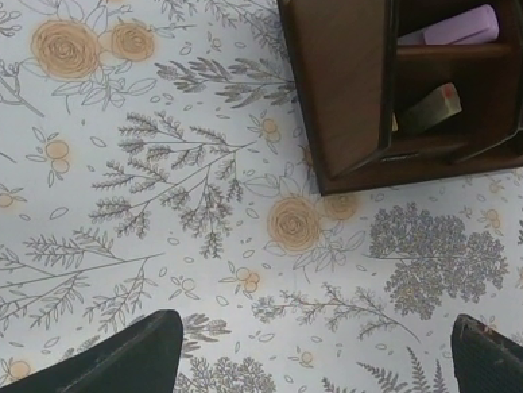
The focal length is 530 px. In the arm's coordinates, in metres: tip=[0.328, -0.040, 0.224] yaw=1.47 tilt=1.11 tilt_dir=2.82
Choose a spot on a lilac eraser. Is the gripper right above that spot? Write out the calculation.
Lilac eraser: pixel (476, 26)
Spot straight below the gripper: (184, 341)
Error right in the image ≈ 0.149 m
Error up in the image ≈ 0.193 m
Image right, in the arm's axes = (cos(yaw), sin(yaw)) = (cos(1.47), sin(1.47)) = (0.101, 0.995)
Image up, in the arm's axes = (-sin(yaw), cos(yaw)) = (-0.995, 0.101)
Move = error right × image right + error up × image up = 0.149 × (0.101, 0.995) + 0.193 × (-0.995, 0.101) = (-0.177, 0.168) m
New position = tip + move = (0.328, -0.040) + (-0.177, 0.168) = (0.151, 0.128) m
Length of the move = √((-0.177)² + 0.168²) = 0.244 m
Lined up (within 0.02 m)? 0.244 ≥ 0.02, so no
